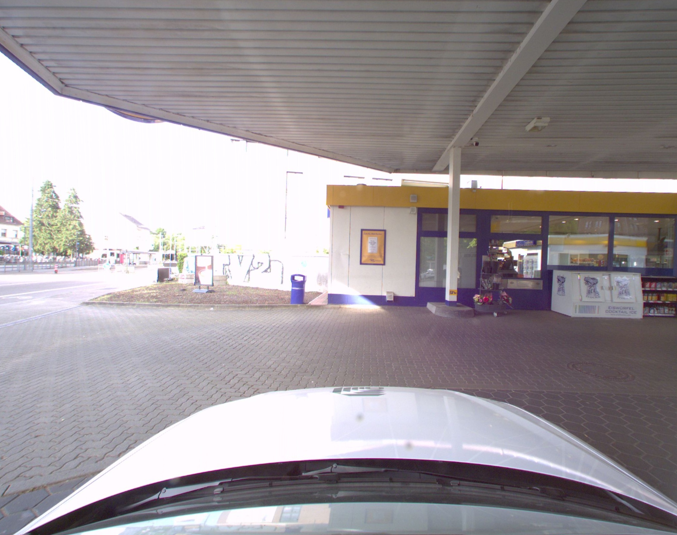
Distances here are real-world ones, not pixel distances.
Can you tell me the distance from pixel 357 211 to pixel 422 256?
7.68 feet

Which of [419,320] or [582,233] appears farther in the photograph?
[582,233]

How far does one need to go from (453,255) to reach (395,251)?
171cm

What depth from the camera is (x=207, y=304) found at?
1010cm

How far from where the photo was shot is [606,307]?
7883mm

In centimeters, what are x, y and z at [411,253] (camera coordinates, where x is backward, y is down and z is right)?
(-922, -43, 218)

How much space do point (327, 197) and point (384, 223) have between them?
1.87 metres

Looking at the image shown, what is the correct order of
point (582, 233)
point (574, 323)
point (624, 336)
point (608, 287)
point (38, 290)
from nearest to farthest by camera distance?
point (624, 336) → point (574, 323) → point (608, 287) → point (582, 233) → point (38, 290)

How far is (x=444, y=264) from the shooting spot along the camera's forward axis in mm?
9188

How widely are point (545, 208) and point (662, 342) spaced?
4.39 metres

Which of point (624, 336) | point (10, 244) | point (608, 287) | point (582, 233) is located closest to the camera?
point (624, 336)

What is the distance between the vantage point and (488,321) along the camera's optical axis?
7236 millimetres

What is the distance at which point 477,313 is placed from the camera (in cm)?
817

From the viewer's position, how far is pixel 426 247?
30.4ft

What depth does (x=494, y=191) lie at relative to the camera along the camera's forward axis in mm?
8906

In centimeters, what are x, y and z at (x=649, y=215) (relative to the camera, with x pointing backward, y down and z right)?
(-864, -150, 905)

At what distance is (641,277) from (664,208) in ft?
6.77

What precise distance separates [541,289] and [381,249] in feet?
15.9

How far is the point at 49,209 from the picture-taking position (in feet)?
215

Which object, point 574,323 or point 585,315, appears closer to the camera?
point 574,323

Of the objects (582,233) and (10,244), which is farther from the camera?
(10,244)

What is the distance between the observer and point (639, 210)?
8572 millimetres

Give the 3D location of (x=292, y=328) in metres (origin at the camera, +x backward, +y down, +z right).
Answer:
(-6.96, 1.32, -0.99)
